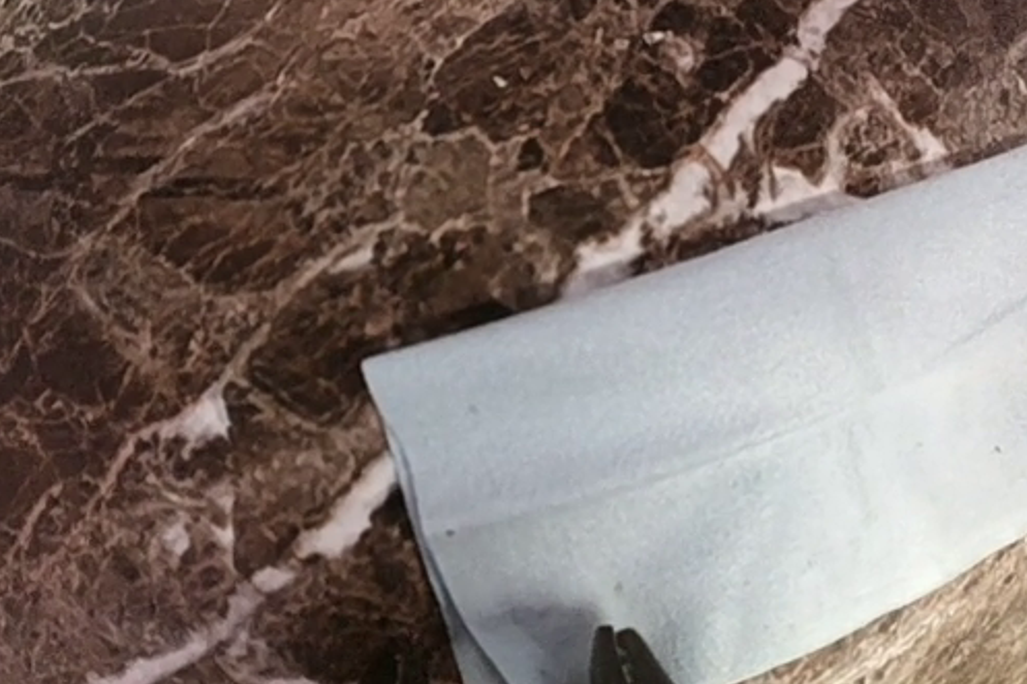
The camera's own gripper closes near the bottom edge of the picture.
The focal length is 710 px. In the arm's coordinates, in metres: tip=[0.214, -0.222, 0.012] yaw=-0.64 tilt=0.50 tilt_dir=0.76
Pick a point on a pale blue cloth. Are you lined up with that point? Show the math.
Pale blue cloth: pixel (732, 453)
Going straight down, the gripper lands at: (512, 655)
Gap right in the picture ≈ 0.032 m
Gap up in the picture ≈ 0.029 m
Picture right, in the arm's axes = (cos(yaw), sin(yaw)) = (cos(-0.64), sin(-0.64)) = (0.802, -0.597)
Picture up, in the arm's axes = (-sin(yaw), cos(yaw)) = (0.597, 0.802)
Move = gap right × picture right + gap up × picture up = 0.032 × (0.802, -0.597) + 0.029 × (0.597, 0.802) = (0.043, 0.004) m
New position = tip + move = (0.214, -0.222) + (0.043, 0.004) = (0.257, -0.218) m
Length of the move = √(0.043² + 0.004²) = 0.043 m
Lined up (within 0.02 m)? 0.043 ≥ 0.02, so no
